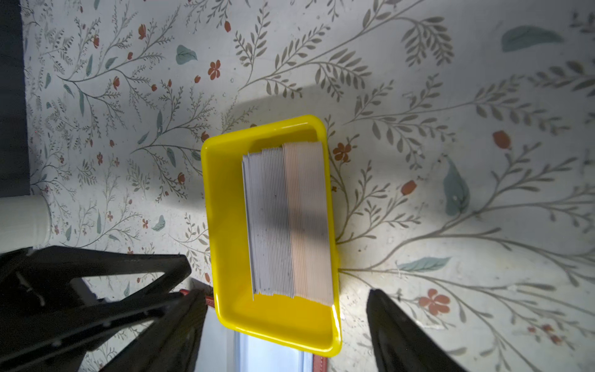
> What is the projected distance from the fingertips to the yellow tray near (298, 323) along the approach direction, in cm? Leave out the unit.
2.6
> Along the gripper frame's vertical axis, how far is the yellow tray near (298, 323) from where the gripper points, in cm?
5.8 down
